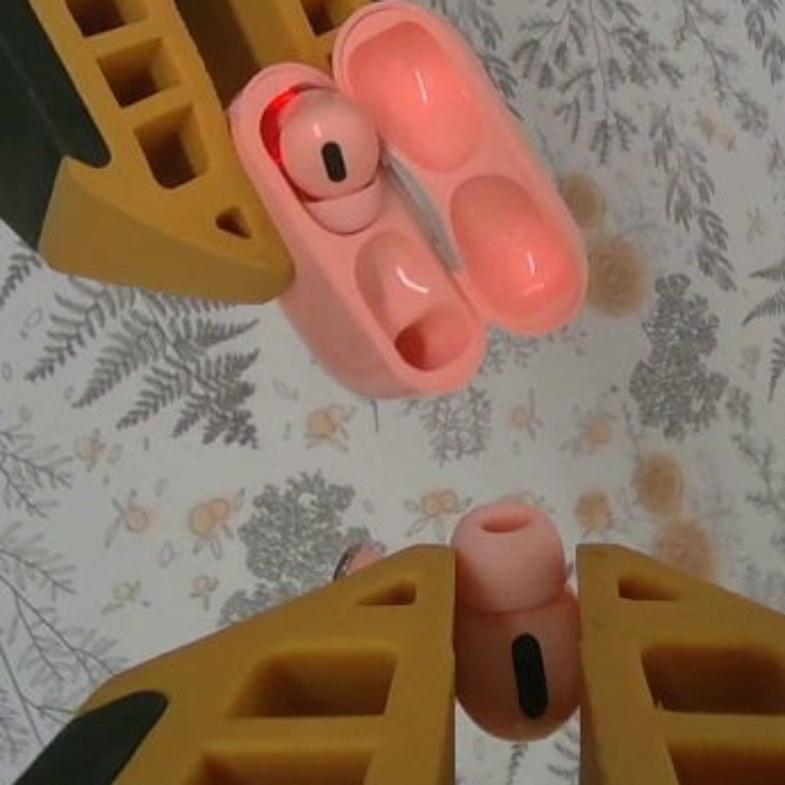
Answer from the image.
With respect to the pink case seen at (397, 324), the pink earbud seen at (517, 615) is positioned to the right in the frame.
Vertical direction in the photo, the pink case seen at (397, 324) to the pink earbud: down.
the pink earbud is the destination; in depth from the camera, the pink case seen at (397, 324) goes closer
